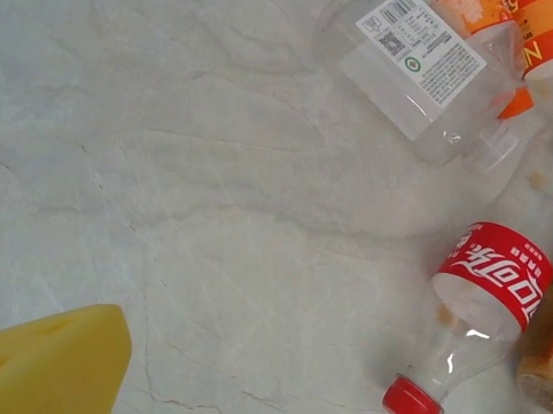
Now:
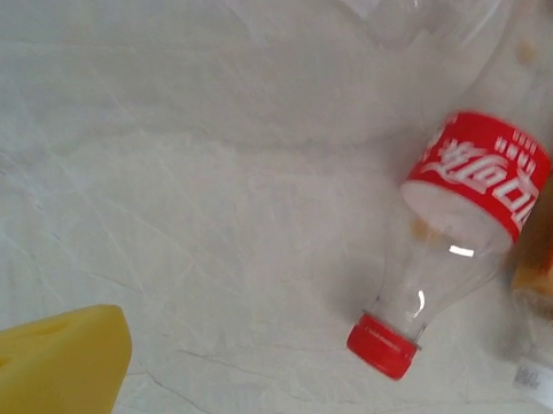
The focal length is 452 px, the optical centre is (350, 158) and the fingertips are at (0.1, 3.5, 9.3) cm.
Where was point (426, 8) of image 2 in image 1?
[462, 141]
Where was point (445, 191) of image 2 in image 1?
[469, 283]
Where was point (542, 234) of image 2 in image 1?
[543, 330]
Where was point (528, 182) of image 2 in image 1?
[535, 284]
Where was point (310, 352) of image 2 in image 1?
[347, 409]
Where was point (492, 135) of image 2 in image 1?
[509, 243]
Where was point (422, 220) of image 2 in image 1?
[447, 308]
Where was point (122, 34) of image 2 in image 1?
[232, 134]
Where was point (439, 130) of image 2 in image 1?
[467, 234]
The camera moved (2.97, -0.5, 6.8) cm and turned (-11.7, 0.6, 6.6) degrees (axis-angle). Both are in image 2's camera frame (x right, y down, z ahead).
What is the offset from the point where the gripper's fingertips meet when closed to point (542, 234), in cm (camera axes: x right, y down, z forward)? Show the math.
Match in image 1: (543, 330)
Lens distortion: small
Without the rotation = (543, 330) rotated by (11.7, -0.6, -6.6) degrees = (541, 209)
Disparity in y = 209 - 234 = -25 px
Pixels from centre = 209 - 158 = 51 px
Depth = (focal length · move down - pixels from centre · move ahead) / disparity = (452 · (-0.5) - 51 · 6.8) / (-25) = (-226 - 346.8) / (-25) = -572.8 / (-25) = 22.9 cm
Right of the camera = (x - centre x) · depth / focal length = (542 - 350) · 22.9 / 452 = 9.7 cm
Down from the camera = (y - centre y) · depth / focal length = (234 - 158) · 22.9 / 452 = 3.9 cm
Offset = (right, down, depth) - fingertips = (9.7, 3.9, 22.9) - (0.1, 3.5, 9.3) = (9.6, 0.4, 13.6) cm
If I closed now, would that point be between the fingertips? no
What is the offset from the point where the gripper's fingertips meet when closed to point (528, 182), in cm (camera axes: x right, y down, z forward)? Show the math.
Match in image 1: (535, 284)
Lens distortion: small
Without the rotation = (535, 284) rotated by (11.7, -0.6, -6.6) degrees = (532, 168)
Disparity in y = 168 - 182 = -14 px
Pixels from centre = 168 - 158 = 10 px
Depth = (focal length · move down - pixels from centre · move ahead) / disparity = (452 · (-0.5) - 10 · 6.8) / (-14) = (-226 - 68) / (-14) = -294 / (-14) = 21.0 cm
Right of the camera = (x - centre x) · depth / focal length = (528 - 350) · 21.0 / 452 = 8.3 cm
Down from the camera = (y - centre y) · depth / focal length = (182 - 158) · 21.0 / 452 = 1.1 cm
Offset = (right, down, depth) - fingertips = (8.3, 1.1, 21.0) - (0.1, 3.5, 9.3) = (8.2, -2.4, 11.7) cm
If I closed now, would that point be between the fingertips? no
